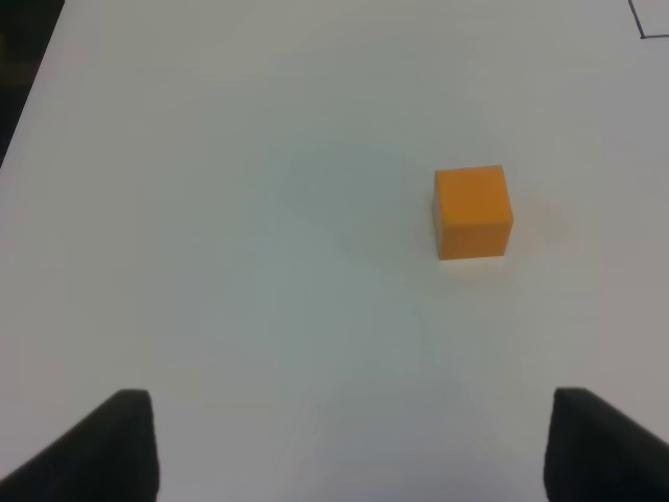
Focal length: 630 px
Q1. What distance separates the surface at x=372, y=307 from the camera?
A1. 383 millimeters

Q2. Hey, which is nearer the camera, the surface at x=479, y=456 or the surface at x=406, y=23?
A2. The surface at x=479, y=456

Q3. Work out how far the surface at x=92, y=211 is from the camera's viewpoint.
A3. 438 millimeters

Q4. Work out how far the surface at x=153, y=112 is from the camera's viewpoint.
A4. 481 millimeters

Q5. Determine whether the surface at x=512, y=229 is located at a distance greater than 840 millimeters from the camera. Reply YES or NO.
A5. NO

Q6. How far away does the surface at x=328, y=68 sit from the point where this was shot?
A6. 488 millimeters

